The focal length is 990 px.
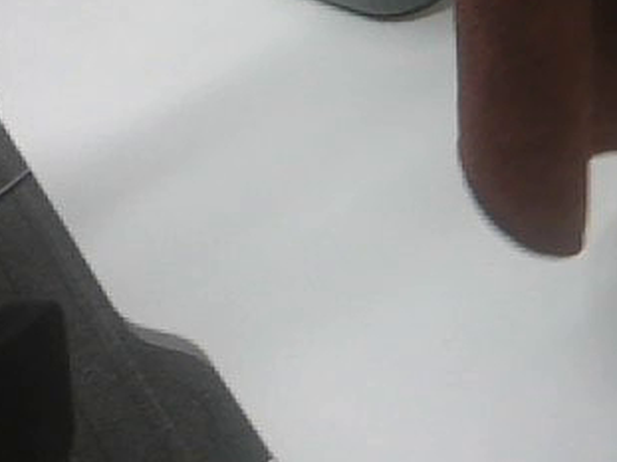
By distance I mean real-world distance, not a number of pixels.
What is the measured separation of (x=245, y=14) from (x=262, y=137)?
98mm

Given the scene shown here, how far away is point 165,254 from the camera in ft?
1.51

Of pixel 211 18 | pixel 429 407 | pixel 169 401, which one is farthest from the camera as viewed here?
pixel 169 401

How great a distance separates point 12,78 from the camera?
0.56m

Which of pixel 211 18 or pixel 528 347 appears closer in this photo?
pixel 528 347

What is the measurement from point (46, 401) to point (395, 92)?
0.38 metres

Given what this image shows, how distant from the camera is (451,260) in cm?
41.6

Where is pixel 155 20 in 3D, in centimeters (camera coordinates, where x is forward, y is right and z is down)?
(56.7, -8.6, -11.9)

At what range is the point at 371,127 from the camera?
477 mm

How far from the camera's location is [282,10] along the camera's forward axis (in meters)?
0.55

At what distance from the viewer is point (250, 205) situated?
46.5 cm

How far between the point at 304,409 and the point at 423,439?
49mm

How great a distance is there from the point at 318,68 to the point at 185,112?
0.07 meters

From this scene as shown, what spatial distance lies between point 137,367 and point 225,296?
93.8 centimetres

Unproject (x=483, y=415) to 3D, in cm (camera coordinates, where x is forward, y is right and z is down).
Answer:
(36.9, 6.4, 6.7)

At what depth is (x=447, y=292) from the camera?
0.41 metres

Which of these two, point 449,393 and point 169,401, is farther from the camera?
point 169,401

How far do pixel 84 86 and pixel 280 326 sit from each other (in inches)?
7.98

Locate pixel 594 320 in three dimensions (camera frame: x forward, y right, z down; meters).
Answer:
(0.378, 0.109, 0.035)

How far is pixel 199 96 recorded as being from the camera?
0.52m

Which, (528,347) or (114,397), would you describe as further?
(114,397)

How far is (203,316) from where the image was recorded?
433mm

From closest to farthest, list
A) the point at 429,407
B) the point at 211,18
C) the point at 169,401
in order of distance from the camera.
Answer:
the point at 429,407 < the point at 211,18 < the point at 169,401
